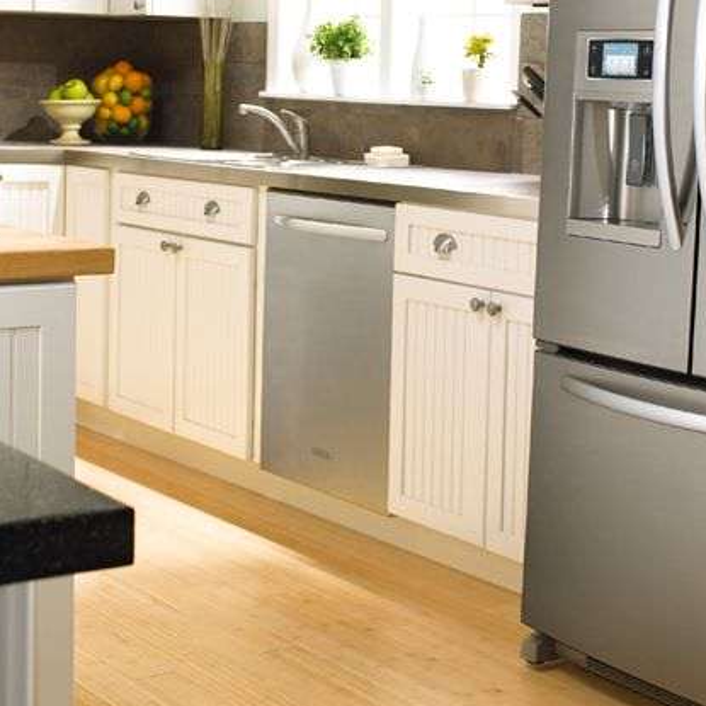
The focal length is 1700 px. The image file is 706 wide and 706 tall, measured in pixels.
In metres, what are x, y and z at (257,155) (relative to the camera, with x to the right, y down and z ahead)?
(-0.30, -0.61, 5.26)

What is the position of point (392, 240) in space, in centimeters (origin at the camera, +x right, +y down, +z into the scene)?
(9, -27, 403)

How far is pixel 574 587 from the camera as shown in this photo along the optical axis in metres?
3.28

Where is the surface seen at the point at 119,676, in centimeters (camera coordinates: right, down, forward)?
(-44, 61, 329)

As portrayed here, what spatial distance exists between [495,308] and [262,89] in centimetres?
208

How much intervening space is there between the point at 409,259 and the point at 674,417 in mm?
1111

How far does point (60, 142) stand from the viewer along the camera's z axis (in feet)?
19.3

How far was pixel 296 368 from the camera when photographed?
174 inches

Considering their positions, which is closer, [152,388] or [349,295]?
[349,295]

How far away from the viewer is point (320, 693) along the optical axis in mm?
3237

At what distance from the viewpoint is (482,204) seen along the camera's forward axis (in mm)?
3696

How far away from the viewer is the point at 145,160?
5.01 metres

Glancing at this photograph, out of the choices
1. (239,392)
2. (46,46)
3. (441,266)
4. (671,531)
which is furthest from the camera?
(46,46)

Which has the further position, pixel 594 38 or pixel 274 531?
pixel 274 531

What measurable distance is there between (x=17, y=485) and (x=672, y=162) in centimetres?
212

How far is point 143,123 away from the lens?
5966 millimetres

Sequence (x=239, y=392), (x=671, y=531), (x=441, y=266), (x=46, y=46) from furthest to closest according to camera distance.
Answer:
(x=46, y=46), (x=239, y=392), (x=441, y=266), (x=671, y=531)

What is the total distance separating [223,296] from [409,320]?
86 cm

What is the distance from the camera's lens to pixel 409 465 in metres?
4.06

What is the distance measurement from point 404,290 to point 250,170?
73 centimetres

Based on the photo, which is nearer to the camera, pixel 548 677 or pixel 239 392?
pixel 548 677

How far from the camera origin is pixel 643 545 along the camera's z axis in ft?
10.2

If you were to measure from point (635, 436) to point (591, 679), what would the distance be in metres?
0.54
